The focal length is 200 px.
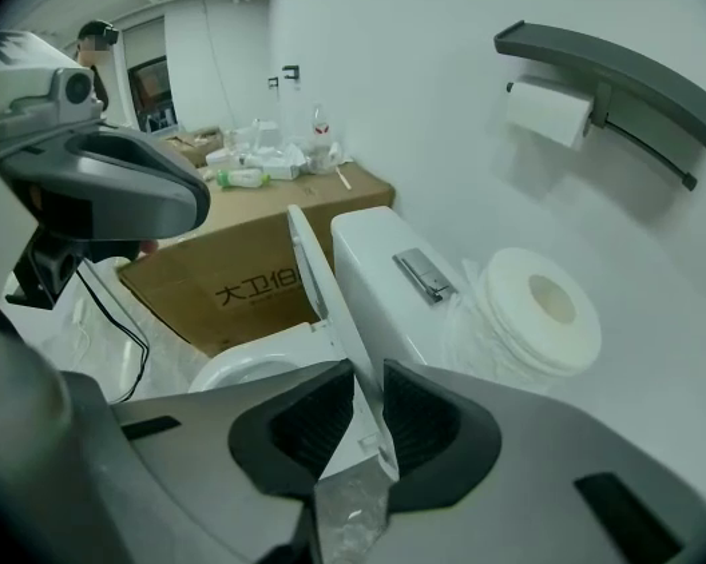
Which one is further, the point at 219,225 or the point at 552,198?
the point at 219,225

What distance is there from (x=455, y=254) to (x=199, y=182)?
485mm

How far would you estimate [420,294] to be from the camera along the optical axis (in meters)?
0.23

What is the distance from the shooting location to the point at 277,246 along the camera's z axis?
54.2 centimetres

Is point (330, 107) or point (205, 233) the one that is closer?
point (205, 233)

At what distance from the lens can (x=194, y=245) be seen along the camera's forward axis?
42.2 cm

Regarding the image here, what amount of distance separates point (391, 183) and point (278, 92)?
238.2 cm

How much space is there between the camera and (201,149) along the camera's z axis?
1794 mm

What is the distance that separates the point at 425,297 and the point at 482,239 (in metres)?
0.25

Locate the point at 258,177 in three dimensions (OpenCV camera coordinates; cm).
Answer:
(-30.6, -32.7, 56.6)

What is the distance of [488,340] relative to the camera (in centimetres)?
11.4

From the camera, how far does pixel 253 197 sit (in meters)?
0.54

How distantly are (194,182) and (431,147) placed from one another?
48.1 cm

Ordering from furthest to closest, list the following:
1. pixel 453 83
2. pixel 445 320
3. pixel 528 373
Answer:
pixel 453 83
pixel 445 320
pixel 528 373

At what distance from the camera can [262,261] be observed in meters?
0.56

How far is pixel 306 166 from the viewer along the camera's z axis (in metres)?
0.62

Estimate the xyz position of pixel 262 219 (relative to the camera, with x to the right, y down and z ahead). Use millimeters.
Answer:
(-225, -150, 466)

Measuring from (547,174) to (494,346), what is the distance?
297 mm

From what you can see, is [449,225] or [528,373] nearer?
[528,373]

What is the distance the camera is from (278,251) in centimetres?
55.8

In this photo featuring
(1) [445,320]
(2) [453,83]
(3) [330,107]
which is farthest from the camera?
(3) [330,107]

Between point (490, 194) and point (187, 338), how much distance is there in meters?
0.99

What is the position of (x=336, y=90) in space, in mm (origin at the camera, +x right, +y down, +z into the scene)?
(-89, -822, 653)
